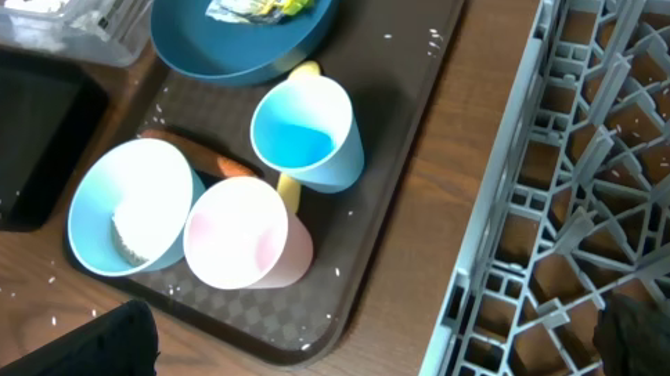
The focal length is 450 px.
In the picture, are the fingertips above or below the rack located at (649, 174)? below
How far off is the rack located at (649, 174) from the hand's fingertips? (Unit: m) 0.318
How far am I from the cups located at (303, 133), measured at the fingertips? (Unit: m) 0.287
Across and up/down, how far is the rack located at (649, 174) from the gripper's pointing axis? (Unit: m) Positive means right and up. [0.208, -0.069]
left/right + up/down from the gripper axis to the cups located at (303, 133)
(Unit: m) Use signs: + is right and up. [-0.055, -0.053]
